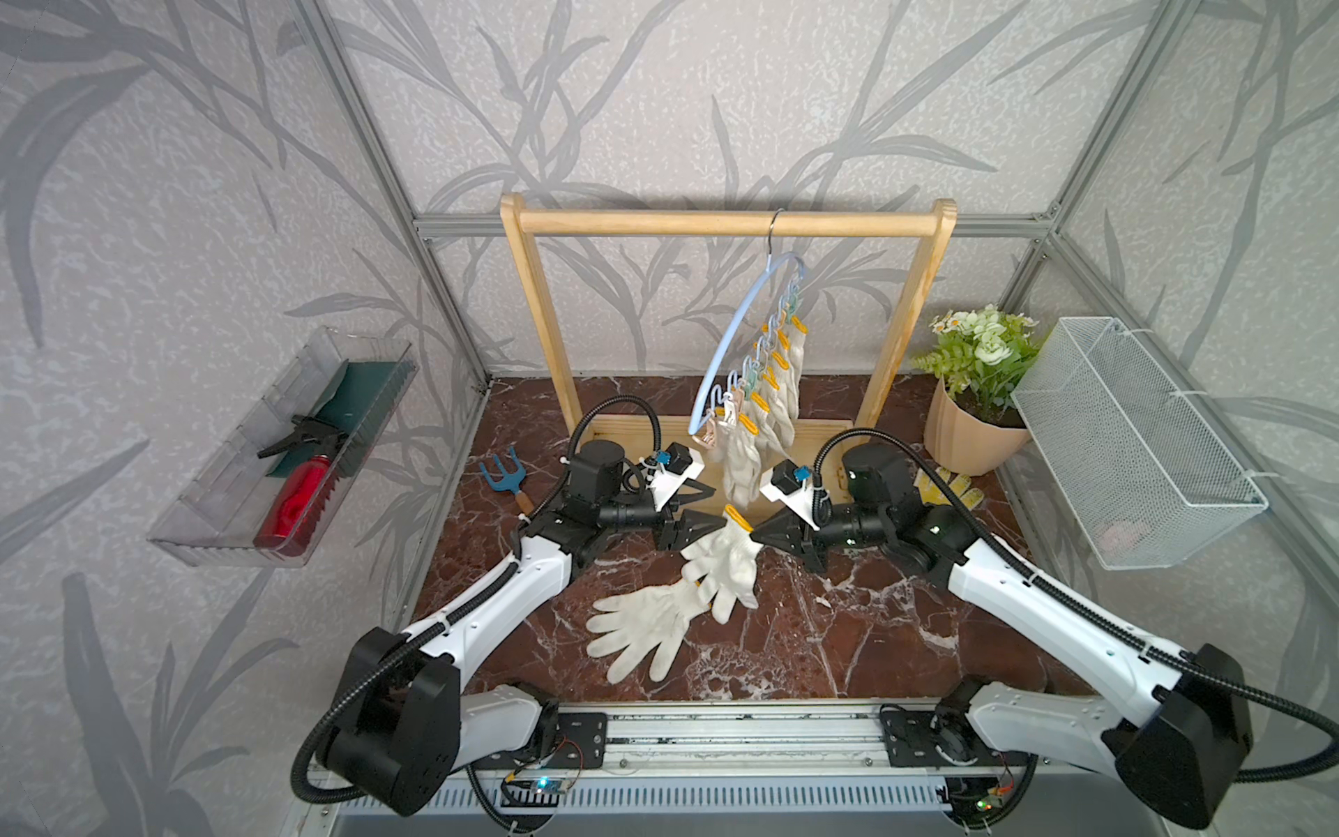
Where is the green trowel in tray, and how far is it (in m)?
(358, 382), 0.786 m
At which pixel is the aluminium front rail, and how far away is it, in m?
(723, 742), 0.764 m
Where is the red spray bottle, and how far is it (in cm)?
(293, 518), 57.4 cm
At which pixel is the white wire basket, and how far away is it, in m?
(1138, 469), 0.648 m
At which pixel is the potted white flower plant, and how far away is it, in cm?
(973, 425), 90.9 cm
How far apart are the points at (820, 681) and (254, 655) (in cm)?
77.8
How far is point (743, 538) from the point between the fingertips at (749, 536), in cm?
1.3
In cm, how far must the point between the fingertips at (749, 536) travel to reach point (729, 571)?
7.5
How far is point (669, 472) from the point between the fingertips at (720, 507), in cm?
12.6
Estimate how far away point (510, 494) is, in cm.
101.1
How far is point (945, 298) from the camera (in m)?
1.121
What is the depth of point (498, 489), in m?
1.025
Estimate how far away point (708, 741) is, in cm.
76.4
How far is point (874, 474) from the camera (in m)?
0.580
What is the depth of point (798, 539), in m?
0.657
